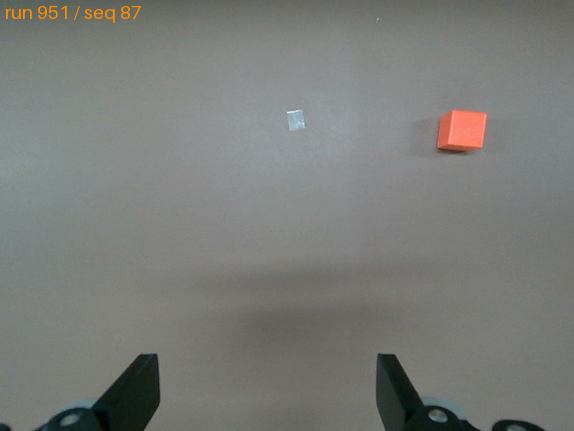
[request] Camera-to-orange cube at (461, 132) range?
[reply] roughly 20.3 inches
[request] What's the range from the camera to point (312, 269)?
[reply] roughly 23.3 inches
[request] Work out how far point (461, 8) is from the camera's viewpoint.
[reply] roughly 21.4 inches
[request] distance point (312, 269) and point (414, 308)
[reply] roughly 6.9 inches
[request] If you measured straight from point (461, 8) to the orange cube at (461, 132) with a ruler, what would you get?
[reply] roughly 7.5 inches
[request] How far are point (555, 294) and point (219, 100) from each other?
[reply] roughly 24.1 inches
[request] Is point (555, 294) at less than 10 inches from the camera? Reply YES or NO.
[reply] NO
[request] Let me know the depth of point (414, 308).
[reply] roughly 23.1 inches
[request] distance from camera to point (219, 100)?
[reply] roughly 22.6 inches
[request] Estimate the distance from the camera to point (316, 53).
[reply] roughly 22.1 inches
